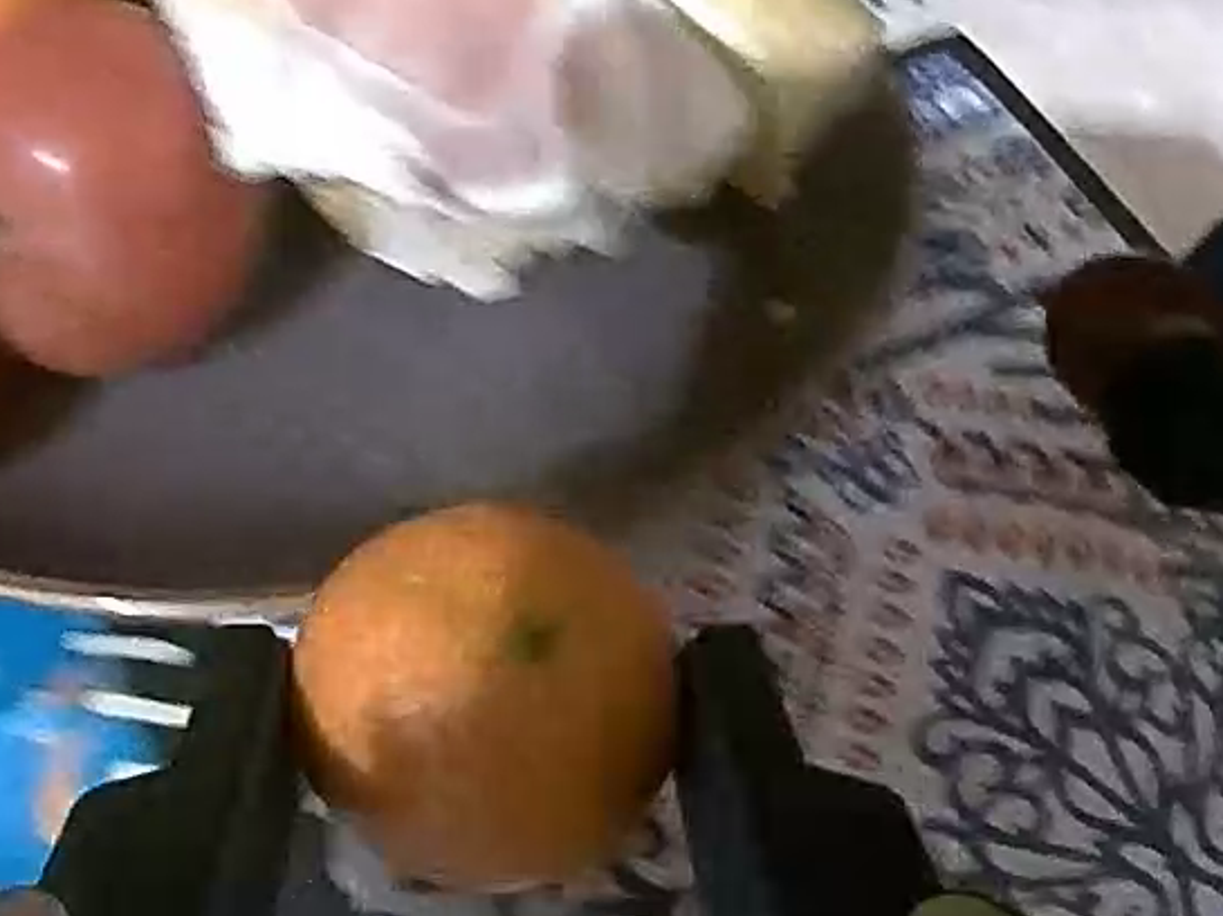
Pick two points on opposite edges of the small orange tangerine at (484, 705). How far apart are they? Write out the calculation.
Actual size: about 3.3 cm
Edges: (484, 504), (484, 894)
Size in pixels = 894 - 504 = 390 px
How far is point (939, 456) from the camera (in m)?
0.19
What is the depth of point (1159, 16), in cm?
26.8
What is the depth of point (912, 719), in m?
0.17
